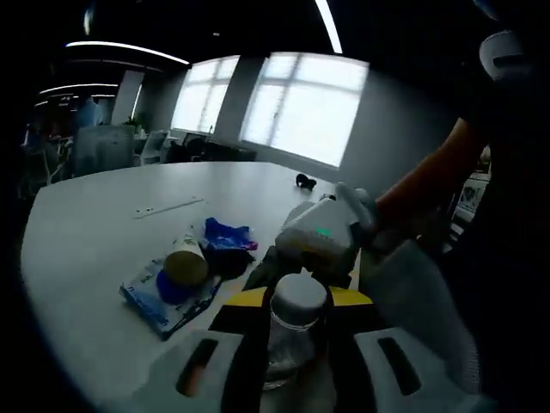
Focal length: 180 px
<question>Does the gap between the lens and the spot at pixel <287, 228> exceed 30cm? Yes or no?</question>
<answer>No</answer>
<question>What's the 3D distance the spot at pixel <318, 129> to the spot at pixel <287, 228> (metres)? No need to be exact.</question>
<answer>~2.61m</answer>
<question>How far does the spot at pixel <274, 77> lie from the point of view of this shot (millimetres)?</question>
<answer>I'd estimate 2430mm.</answer>
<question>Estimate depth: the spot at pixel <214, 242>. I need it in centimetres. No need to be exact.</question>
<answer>I'd say 32cm.</answer>
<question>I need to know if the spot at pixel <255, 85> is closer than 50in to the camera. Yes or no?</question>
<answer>No</answer>
